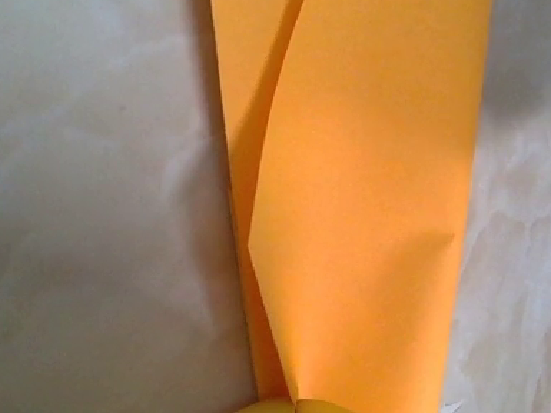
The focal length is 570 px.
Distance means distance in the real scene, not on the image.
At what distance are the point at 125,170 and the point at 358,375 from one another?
59 mm

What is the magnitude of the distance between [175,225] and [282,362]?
0.101 ft

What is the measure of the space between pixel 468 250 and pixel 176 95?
0.315 feet

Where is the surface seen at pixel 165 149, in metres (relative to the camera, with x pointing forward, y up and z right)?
(0.073, 0.007, -0.014)

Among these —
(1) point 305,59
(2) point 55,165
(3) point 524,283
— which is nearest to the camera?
(2) point 55,165

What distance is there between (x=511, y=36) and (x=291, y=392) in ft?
0.355

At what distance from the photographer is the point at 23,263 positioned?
0.203 feet

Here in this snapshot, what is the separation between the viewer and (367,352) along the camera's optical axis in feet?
0.339

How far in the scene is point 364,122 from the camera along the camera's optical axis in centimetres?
9.6

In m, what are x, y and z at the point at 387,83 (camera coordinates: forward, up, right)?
(0.099, 0.021, 0.020)

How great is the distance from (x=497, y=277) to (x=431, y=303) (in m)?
0.054

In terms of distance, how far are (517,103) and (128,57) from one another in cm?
11.9

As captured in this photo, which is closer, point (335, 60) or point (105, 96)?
point (105, 96)

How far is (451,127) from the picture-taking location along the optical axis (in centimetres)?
11.3

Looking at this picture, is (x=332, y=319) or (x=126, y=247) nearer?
(x=126, y=247)

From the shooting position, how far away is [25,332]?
0.206 ft

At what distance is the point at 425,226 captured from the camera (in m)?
0.110

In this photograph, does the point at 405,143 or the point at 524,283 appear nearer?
the point at 405,143

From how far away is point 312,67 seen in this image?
87 mm

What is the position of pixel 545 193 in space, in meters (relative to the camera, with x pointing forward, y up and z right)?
(0.178, 0.004, 0.087)

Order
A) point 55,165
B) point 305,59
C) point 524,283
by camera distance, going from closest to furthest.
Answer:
point 55,165 → point 305,59 → point 524,283

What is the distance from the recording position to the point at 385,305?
0.105m

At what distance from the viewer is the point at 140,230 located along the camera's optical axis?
72mm
